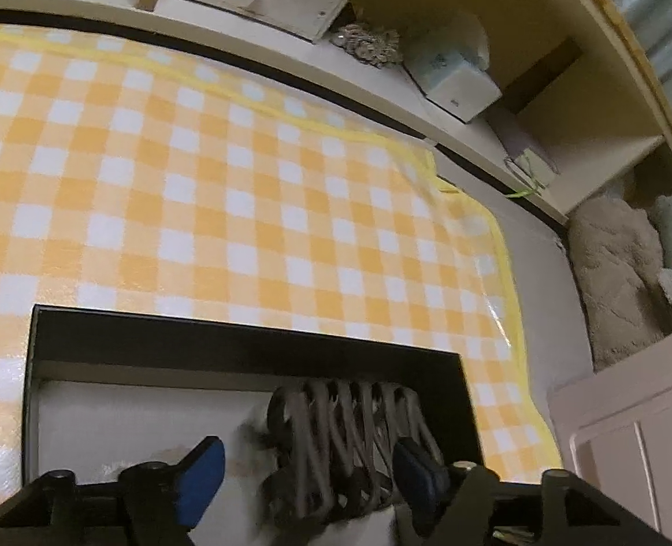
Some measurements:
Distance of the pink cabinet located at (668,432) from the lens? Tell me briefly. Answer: Around 0.311m.
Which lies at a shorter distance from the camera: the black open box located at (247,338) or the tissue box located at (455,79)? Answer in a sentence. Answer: The black open box is in front.
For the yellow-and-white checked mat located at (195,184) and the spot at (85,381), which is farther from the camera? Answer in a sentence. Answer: I think the yellow-and-white checked mat located at (195,184).
